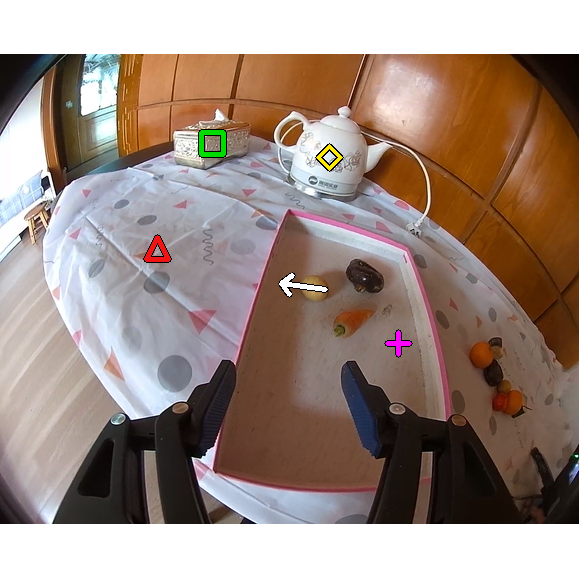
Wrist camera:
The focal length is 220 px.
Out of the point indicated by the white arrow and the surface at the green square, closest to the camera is the point indicated by the white arrow.
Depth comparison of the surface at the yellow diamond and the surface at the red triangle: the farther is the surface at the yellow diamond.
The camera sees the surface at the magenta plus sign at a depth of 8.4 inches.
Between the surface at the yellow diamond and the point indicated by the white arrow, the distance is 10.7 inches.
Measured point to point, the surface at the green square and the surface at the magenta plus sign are 20.1 inches apart.
